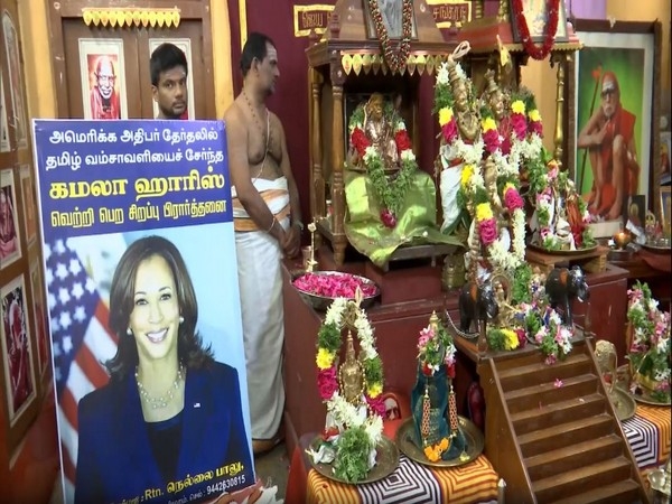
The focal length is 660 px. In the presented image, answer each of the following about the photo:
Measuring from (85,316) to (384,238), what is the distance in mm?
1460

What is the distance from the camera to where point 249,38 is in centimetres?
372

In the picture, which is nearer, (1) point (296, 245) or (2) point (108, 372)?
(2) point (108, 372)

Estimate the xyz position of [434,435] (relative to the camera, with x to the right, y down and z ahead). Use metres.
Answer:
(0.40, 0.74, 2.66)

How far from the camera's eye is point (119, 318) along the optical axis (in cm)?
266

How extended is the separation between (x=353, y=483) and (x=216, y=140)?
1531 mm

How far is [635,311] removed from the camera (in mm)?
2939

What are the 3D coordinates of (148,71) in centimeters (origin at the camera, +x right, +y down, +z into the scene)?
(-108, -104, 379)

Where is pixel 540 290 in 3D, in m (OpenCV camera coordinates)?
(0.91, 0.17, 2.93)

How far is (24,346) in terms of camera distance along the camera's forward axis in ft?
10.0

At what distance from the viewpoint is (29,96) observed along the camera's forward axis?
3.51 meters

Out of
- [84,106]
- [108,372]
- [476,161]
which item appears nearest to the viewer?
[108,372]

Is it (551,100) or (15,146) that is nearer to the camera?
(15,146)

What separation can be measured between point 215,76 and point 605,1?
7.69 ft

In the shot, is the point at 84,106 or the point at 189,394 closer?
the point at 189,394

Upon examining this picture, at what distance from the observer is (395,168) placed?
3.58 m

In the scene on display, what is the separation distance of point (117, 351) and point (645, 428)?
7.22 ft

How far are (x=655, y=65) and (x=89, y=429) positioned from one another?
3776 millimetres

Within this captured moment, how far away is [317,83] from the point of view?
3660 mm

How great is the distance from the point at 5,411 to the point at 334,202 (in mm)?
1738

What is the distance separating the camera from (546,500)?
253cm

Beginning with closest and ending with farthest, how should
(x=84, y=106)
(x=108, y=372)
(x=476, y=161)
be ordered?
1. (x=108, y=372)
2. (x=476, y=161)
3. (x=84, y=106)

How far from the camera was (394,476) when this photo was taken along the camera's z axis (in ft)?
8.42
